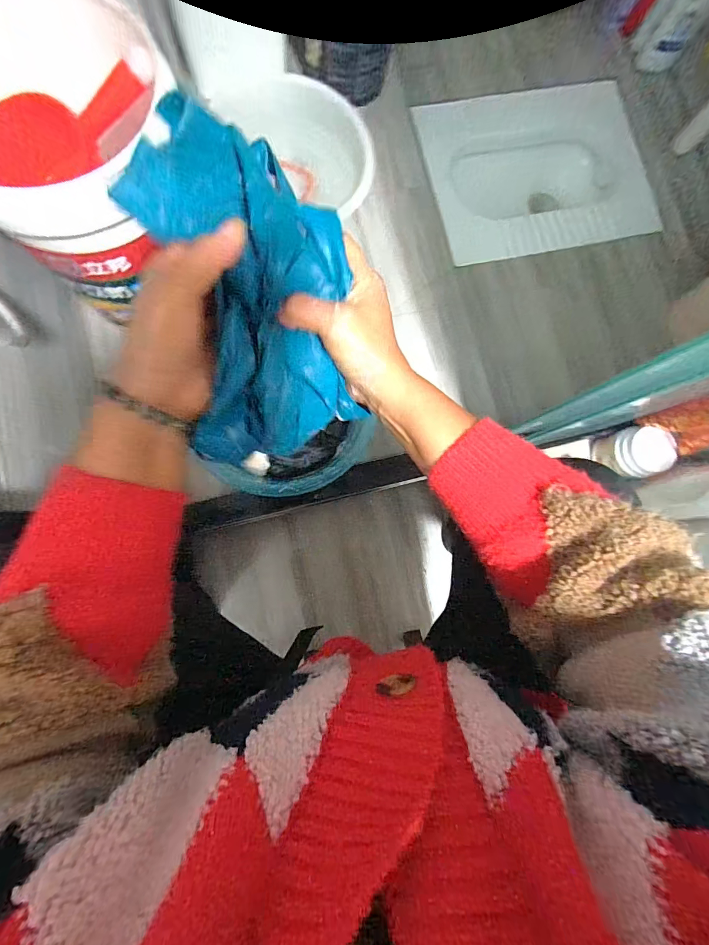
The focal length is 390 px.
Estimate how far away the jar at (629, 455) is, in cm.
77.8
